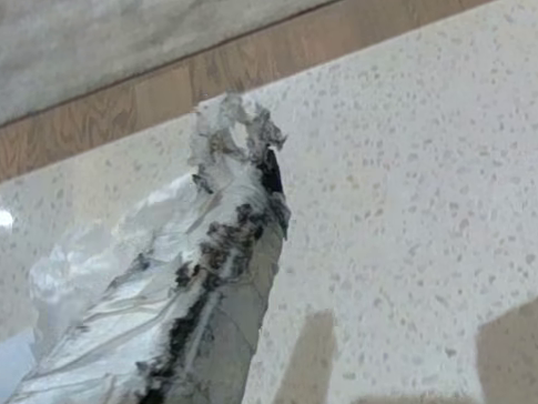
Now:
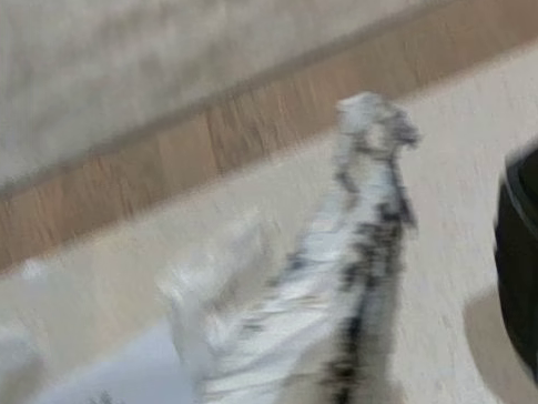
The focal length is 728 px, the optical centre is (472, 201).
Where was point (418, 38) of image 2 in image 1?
out of view
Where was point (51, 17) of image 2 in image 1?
out of view
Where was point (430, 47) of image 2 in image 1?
[435, 5]
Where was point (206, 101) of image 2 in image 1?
[189, 52]
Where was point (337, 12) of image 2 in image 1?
out of view
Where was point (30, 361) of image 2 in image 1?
out of view
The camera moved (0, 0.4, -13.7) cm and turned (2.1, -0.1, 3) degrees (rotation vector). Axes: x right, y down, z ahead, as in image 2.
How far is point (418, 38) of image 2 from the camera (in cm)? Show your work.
Match in image 1: out of view, so can't triangulate
Depth ≈ 187.7 cm
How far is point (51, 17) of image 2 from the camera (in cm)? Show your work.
Match in image 1: out of view, so can't triangulate
Depth ≈ 227.0 cm
